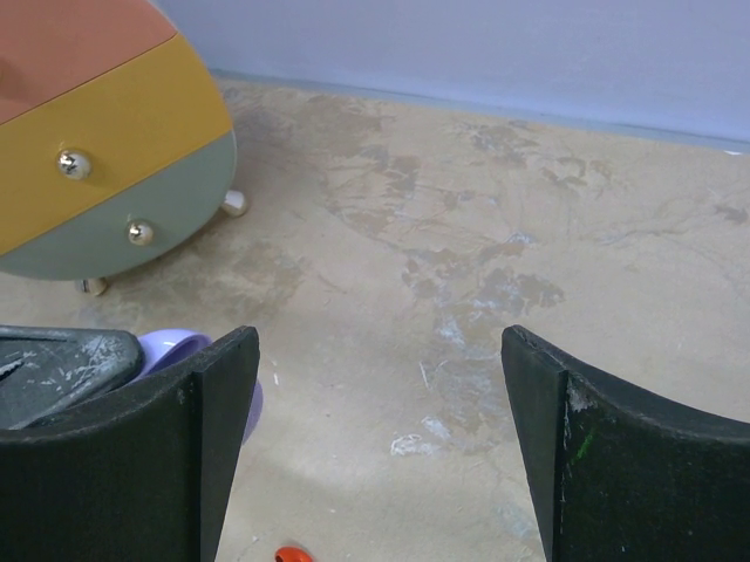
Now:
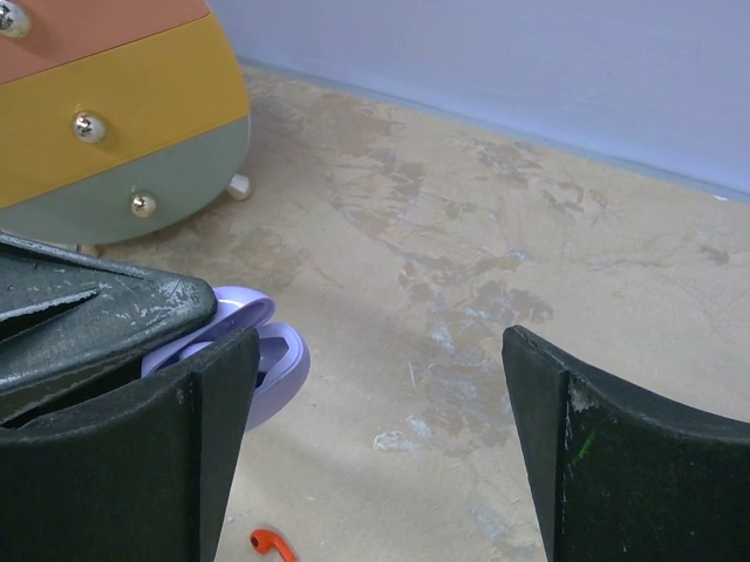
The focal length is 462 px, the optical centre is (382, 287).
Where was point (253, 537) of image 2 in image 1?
[278, 556]
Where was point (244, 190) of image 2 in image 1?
[239, 205]
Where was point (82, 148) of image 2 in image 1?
[70, 185]
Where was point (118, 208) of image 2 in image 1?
[117, 240]
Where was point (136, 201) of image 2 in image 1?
[133, 231]
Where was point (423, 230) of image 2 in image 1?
[422, 224]
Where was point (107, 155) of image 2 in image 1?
[96, 188]
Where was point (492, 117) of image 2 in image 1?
[484, 99]
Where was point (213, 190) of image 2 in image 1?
[208, 209]
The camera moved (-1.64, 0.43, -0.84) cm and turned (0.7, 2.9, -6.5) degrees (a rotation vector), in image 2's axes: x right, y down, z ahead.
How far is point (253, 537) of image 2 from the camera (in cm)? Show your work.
Same point in image 1: (278, 556)
Lens distortion: small
Corrected for the turn = (278, 556) rotated by (-0.7, -2.9, 6.5) degrees = (221, 552)
Shift in x = 221 - 253 = -32 px
Pixels from centre = 221 - 382 = -161 px
Depth = (focal length * move right - pixels from centre * move ahead) / shift = (462 * (-1.64) - (-161) * (-0.84)) / (-32) = (-757.68 - 135.24) / (-32) = -892.92 / (-32) = 27.9 cm
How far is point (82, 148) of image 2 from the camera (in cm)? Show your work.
Same point in image 1: (70, 185)
Lens distortion: small
Corrected for the turn = (70, 185) rotated by (-0.7, -2.9, 6.5) degrees = (50, 150)
Shift in x = 50 - 82 = -32 px
Pixels from centre = 50 - 382 = -332 px
Depth = (focal length * move right - pixels from centre * move ahead) / shift = (462 * (-1.64) - (-332) * (-0.84)) / (-32) = (-757.68 - 278.88) / (-32) = -1036.56 / (-32) = 32.4 cm
